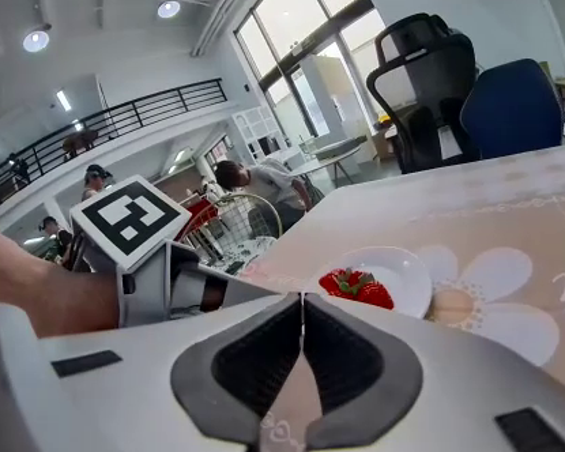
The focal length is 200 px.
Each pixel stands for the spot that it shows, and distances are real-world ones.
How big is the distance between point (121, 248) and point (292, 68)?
203.34 inches

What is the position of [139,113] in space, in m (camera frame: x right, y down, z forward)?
(-3.617, -2.614, 4.101)

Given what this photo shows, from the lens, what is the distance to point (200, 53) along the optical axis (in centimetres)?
454.1

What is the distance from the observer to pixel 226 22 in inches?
145.38

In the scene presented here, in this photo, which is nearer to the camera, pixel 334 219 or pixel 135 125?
pixel 334 219

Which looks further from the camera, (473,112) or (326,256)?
(473,112)

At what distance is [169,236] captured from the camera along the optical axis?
132mm

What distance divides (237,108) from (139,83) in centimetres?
272.9

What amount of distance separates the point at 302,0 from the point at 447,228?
5.150 meters

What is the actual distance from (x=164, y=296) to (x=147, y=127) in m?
5.682

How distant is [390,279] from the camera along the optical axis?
22.1 cm

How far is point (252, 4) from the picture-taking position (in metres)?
3.246

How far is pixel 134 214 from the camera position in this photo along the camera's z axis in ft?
0.419

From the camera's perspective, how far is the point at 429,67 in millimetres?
579

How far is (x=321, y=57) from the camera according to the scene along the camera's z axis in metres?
2.419

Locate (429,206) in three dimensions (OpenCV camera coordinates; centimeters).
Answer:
(24.0, -2.6, 28.8)

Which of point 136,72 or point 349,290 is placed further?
point 136,72

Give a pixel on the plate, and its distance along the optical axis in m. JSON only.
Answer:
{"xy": [410, 275], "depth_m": 0.208}
